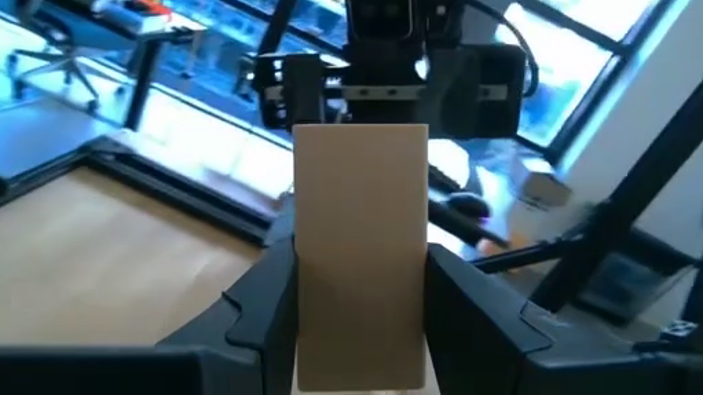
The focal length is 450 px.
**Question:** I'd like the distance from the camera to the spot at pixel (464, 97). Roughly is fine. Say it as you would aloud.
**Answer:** Thirty-one centimetres.

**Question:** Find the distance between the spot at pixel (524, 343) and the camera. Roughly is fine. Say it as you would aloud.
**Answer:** Six centimetres.

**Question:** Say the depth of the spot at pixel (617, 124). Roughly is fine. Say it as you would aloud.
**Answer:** Three hundred seventeen centimetres.

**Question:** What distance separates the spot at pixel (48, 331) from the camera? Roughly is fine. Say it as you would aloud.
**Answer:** Forty-one centimetres.

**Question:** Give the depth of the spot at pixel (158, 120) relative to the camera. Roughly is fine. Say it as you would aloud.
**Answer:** Two hundred eighty-one centimetres.

